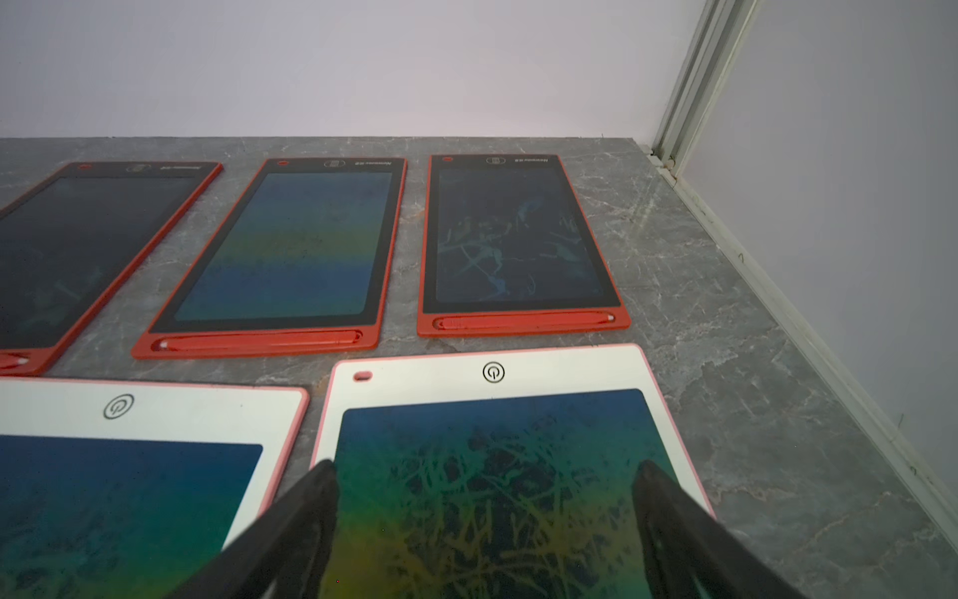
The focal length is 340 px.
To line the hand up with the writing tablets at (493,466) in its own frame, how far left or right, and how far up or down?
right 5 mm, down 59 mm
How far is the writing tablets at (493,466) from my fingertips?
approximately 77 mm
